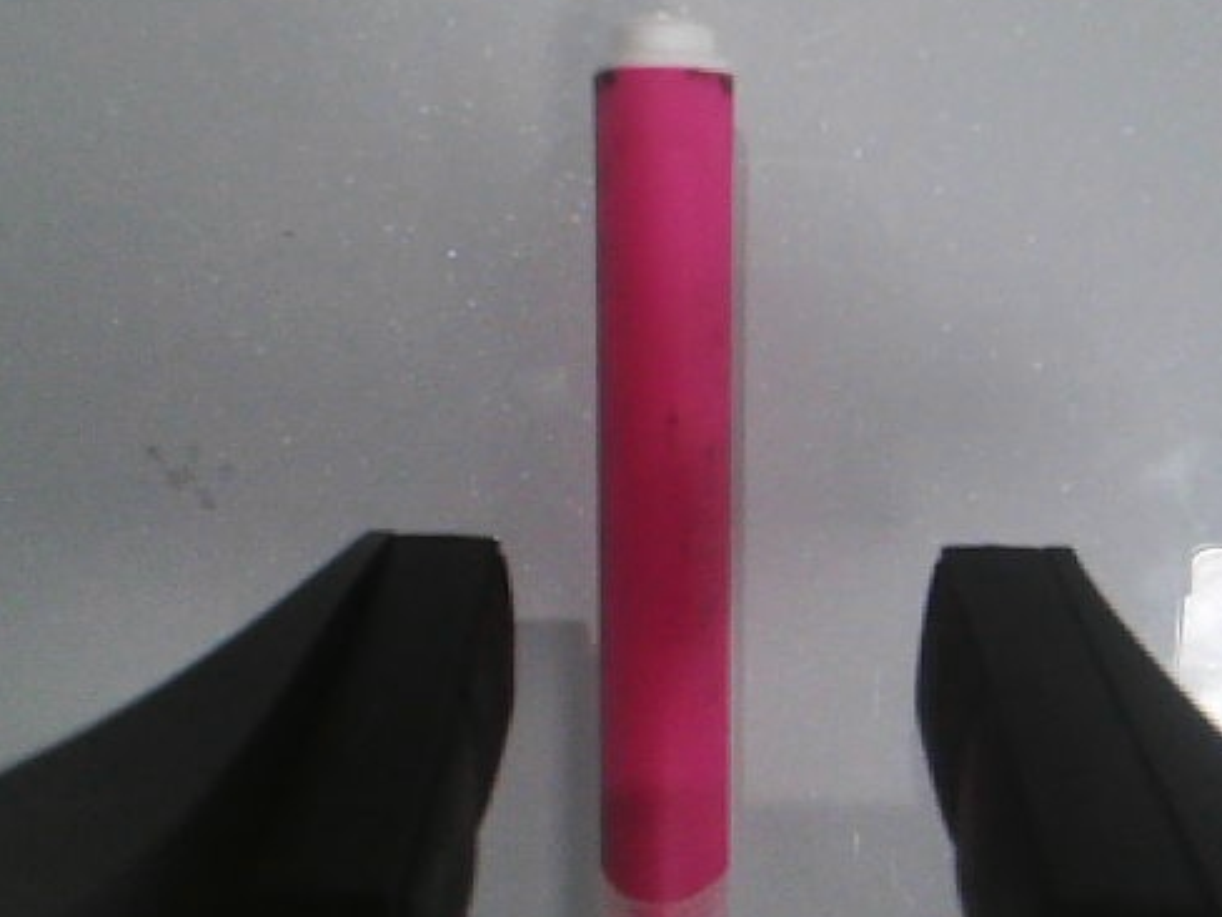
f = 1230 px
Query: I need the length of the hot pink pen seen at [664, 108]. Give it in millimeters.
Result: 97 mm.
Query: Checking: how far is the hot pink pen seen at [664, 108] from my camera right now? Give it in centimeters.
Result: 12.4 cm.
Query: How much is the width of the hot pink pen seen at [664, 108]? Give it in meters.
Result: 0.014 m.
